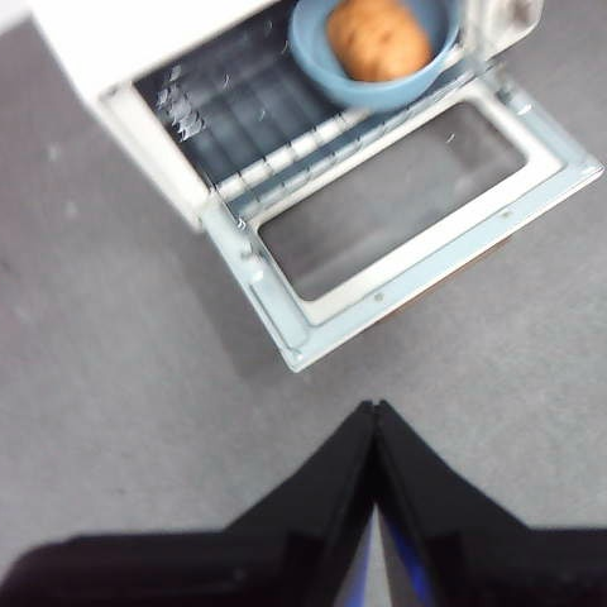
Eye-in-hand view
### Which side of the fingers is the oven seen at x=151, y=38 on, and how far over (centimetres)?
My estimate is 13.2 centimeters left.

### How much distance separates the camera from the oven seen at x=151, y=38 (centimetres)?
Its depth is about 34.0 centimeters.

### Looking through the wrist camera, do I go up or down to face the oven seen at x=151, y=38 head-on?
Shift up, then it points at the oven seen at x=151, y=38.

